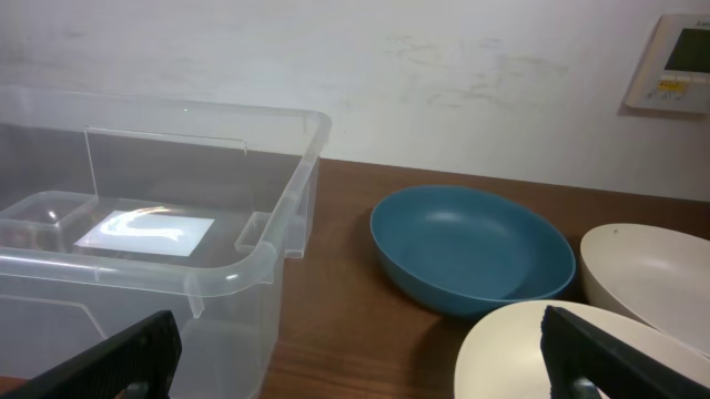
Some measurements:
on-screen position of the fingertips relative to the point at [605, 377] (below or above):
above
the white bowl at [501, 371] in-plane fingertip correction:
right 0.109 m and down 0.153 m
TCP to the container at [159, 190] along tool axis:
0.340 m
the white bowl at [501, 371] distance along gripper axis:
0.114 m
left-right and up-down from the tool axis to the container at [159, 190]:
left 0.244 m and down 0.106 m
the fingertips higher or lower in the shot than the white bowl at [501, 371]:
higher
